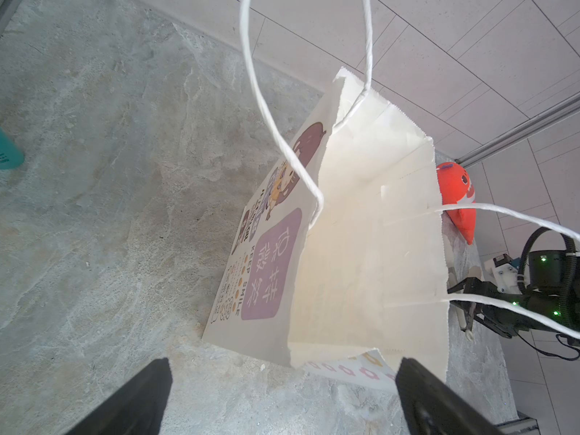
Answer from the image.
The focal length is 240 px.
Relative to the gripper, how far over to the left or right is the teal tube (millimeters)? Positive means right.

-316

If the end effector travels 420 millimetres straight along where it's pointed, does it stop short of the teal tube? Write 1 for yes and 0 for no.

0

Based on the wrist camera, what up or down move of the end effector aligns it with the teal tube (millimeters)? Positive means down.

-34

